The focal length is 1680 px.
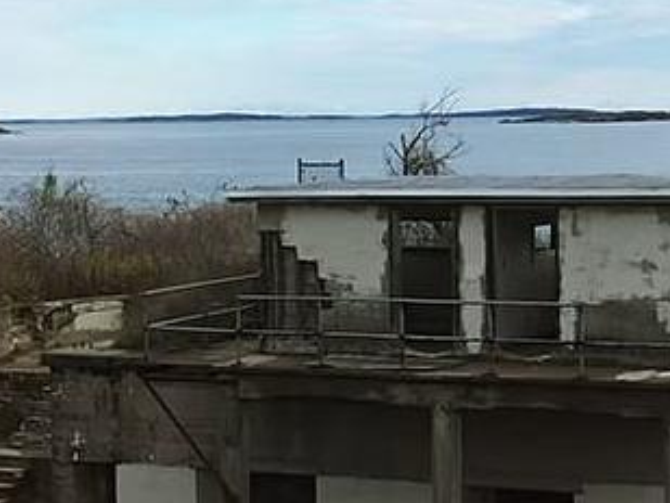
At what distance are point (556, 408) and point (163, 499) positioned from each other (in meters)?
6.60

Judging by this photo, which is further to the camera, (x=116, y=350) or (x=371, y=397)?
(x=116, y=350)

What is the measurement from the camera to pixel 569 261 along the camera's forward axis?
18.6 m

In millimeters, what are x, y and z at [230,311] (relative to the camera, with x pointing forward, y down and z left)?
(21973, 770, 1322)

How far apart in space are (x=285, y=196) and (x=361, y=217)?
40.0 inches

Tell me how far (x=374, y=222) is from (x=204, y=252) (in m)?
14.0

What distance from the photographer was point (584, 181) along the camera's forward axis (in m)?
20.7

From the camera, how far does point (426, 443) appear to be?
20095mm

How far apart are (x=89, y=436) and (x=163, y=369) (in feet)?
9.29

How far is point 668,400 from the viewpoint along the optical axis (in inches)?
655

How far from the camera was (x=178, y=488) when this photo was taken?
21823 millimetres

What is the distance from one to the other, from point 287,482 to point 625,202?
6.57 meters

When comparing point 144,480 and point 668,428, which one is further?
point 144,480

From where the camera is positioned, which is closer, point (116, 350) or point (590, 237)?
point (590, 237)

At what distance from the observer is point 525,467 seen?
64.1 ft

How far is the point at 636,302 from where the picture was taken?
718 inches

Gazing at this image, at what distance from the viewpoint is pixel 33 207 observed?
40.4 metres

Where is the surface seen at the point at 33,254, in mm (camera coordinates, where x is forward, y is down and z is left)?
(33101, 64, 5727)

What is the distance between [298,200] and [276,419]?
2898 millimetres

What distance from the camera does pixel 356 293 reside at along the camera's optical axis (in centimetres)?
2000

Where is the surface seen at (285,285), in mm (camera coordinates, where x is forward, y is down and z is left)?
(20570, 408, 589)
